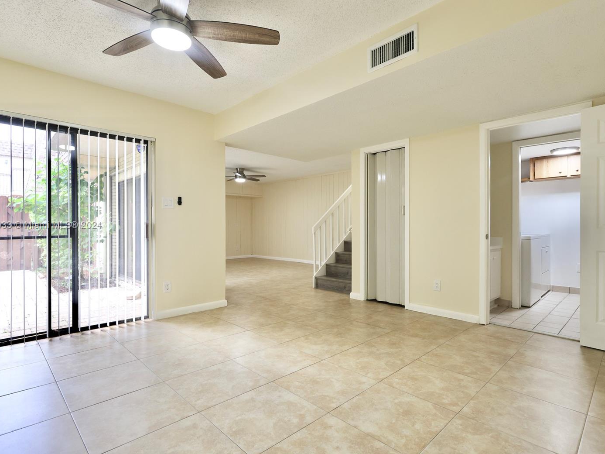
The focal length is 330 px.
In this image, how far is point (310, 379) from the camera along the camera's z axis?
2325 mm

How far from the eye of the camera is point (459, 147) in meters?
3.74

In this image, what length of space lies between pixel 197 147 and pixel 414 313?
3.46 metres

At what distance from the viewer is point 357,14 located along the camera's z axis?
225cm

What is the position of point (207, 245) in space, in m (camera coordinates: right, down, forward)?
(-1.25, 0.25, 4.36)

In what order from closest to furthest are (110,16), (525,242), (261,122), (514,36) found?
(514,36)
(110,16)
(261,122)
(525,242)

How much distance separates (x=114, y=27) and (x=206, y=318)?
294 cm

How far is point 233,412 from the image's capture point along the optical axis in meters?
1.92

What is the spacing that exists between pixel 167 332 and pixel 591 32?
410 centimetres

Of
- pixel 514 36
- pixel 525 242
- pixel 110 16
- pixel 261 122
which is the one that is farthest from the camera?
pixel 525 242

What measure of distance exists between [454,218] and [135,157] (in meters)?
3.73

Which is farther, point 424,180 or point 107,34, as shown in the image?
point 424,180

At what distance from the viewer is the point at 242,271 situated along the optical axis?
7.96 metres

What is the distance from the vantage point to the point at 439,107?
307cm

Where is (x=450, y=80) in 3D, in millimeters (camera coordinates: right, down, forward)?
(1158, -1136, 2519)

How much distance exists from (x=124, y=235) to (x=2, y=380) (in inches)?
63.5

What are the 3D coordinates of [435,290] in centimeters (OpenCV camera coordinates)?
(163, 79, 398)

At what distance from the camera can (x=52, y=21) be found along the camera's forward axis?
239cm

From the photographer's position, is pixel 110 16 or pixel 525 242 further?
pixel 525 242

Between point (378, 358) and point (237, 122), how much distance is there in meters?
3.02

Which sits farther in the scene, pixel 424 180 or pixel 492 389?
pixel 424 180

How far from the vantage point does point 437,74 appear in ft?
7.93

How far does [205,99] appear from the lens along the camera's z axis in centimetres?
385
